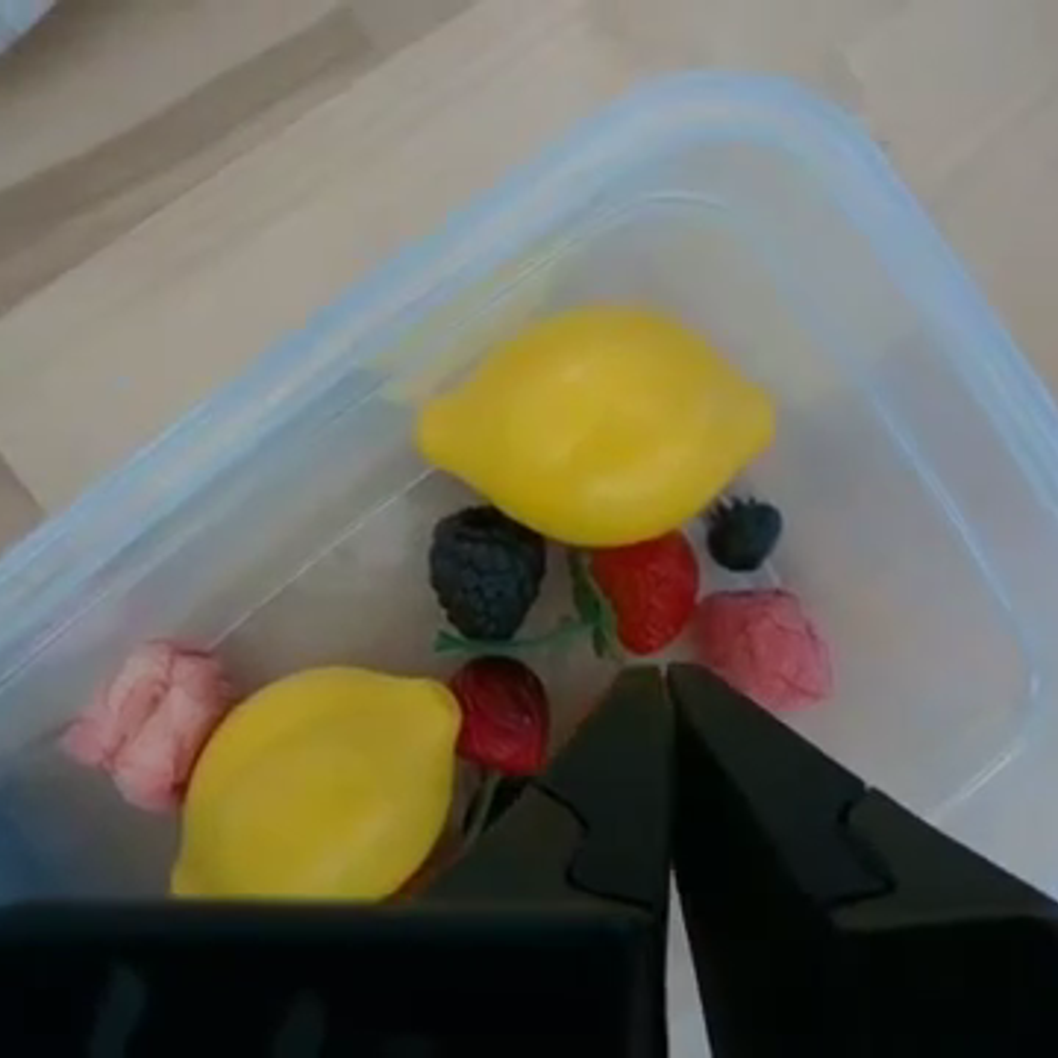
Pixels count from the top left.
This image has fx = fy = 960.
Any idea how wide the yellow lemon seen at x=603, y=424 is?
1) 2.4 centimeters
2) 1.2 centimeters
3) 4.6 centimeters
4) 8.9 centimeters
3
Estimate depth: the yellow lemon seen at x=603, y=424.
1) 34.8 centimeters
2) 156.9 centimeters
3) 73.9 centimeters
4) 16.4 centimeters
4
